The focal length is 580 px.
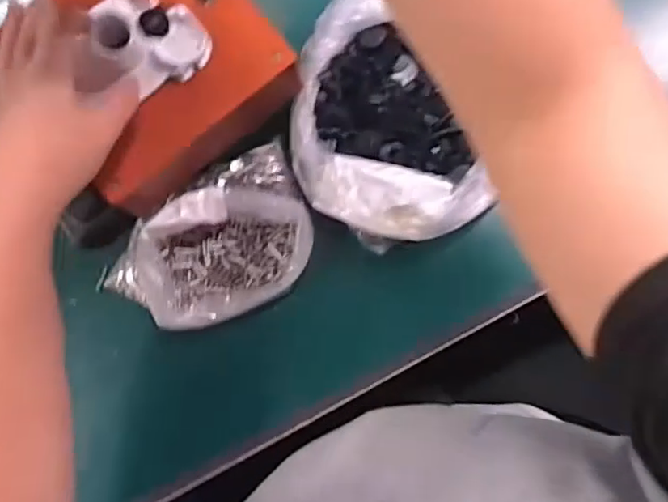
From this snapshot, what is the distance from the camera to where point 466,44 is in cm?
24.2

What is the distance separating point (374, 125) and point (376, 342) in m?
0.15

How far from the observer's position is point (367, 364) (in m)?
0.41

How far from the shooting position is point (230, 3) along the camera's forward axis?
391 millimetres

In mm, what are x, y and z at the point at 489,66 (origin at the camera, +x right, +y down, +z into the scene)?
(65, -76, 242)

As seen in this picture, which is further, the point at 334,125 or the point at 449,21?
the point at 334,125

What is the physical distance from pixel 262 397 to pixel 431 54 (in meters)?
0.26

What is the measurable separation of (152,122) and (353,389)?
223mm

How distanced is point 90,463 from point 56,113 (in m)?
0.25

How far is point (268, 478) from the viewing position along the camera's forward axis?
15.85 inches

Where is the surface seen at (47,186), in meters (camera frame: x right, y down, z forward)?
(-0.160, -0.036, 0.324)

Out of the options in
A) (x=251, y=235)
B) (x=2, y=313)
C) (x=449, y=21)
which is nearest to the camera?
(x=449, y=21)

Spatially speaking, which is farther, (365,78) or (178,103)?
(365,78)

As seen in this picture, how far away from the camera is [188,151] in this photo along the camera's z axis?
391 millimetres

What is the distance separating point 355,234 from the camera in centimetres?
40.6

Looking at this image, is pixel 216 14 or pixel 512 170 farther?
pixel 216 14

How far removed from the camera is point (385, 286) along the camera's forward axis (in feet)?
1.34

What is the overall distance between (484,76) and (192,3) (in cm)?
22.6

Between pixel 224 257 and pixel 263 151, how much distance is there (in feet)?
0.27

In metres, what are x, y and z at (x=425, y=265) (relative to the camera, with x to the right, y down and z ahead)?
(0.064, 0.010, 0.405)

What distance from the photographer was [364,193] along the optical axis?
0.39 metres

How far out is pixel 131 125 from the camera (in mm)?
366

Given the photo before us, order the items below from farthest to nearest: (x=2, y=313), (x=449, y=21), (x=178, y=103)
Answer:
(x=178, y=103) > (x=2, y=313) > (x=449, y=21)
